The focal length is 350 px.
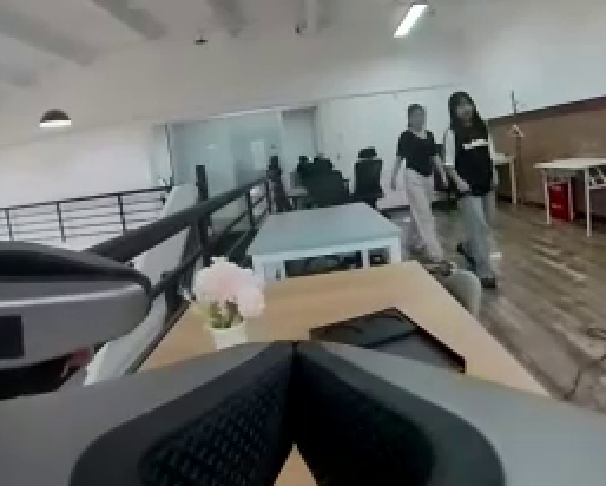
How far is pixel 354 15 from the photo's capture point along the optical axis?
5023 mm

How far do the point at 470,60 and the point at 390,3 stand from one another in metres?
1.78

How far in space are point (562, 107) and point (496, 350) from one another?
4.34 meters

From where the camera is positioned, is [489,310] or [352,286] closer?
[352,286]

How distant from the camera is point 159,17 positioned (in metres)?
4.60

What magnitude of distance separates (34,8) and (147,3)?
1.60 m

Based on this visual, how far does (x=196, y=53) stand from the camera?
206.41 inches

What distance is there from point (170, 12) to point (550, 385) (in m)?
6.04

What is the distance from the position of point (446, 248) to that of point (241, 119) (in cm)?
376.9

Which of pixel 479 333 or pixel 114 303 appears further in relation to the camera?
pixel 479 333

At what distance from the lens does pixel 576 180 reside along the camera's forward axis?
3.63m

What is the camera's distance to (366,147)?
18.791 ft

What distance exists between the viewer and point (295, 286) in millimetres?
1274

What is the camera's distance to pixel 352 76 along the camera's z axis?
215.35 inches

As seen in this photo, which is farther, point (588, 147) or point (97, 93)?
point (97, 93)

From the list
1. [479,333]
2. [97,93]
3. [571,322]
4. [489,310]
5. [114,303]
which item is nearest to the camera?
[114,303]

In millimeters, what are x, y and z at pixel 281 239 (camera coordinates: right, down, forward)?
(-124, -17, 2101)

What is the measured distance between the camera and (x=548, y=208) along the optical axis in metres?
3.97

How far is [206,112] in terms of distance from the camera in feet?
17.88

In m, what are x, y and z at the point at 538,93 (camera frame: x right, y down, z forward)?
(3.118, -1.827, 3.877)

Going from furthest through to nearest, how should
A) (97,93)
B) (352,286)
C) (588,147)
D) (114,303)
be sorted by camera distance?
(97,93)
(588,147)
(352,286)
(114,303)

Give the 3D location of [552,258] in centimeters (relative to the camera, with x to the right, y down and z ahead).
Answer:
(227.7, 22.2, 293.2)

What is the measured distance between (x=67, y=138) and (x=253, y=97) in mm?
3387
